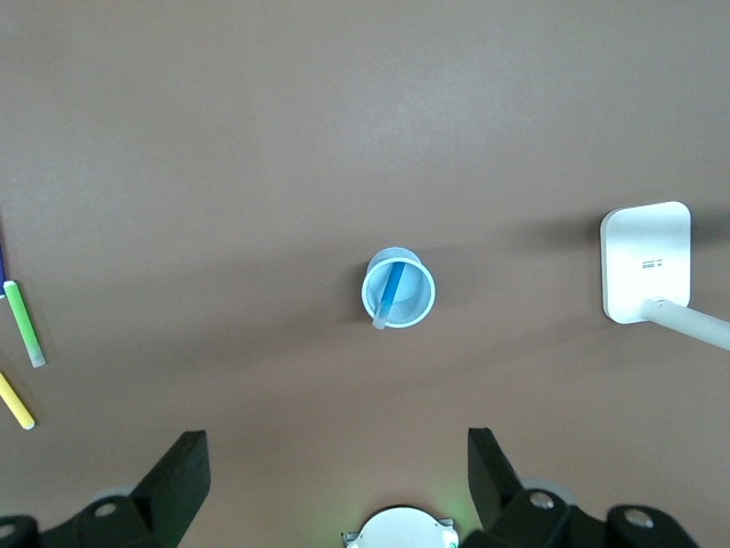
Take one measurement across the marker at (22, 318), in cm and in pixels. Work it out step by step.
Real size: about 13.1 cm
Edge pixels: (8, 281), (40, 366)
Size in the image = sqrt((40 - 8)^2 + (366 - 281)^2) = 91 px
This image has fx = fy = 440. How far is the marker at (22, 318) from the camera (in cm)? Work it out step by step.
Depth = focal length * real size / size in the image = 440 * 13.1 / 91 = 63.3 cm
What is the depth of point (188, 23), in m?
0.558
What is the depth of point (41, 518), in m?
0.723
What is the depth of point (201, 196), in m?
0.608
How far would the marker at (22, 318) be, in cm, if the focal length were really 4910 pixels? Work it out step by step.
Depth = focal length * real size / size in the image = 4910 * 13.1 / 91 = 706.8 cm
